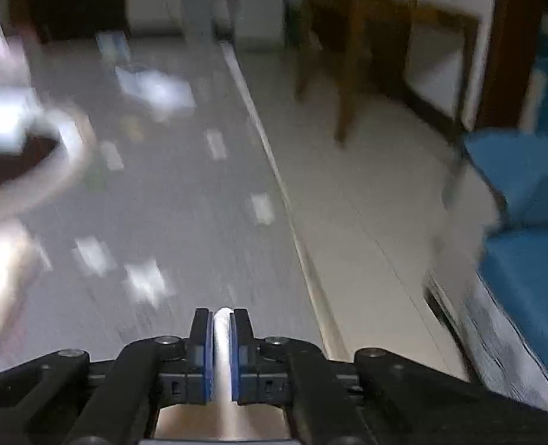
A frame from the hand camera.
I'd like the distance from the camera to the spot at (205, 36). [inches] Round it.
172 inches

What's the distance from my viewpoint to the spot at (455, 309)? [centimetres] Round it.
108 centimetres

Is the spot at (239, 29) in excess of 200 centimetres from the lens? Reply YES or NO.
YES

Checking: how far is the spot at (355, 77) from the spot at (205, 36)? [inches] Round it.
112 inches

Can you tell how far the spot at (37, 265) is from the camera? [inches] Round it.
11 inches

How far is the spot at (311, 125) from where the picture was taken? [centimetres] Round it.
244 centimetres

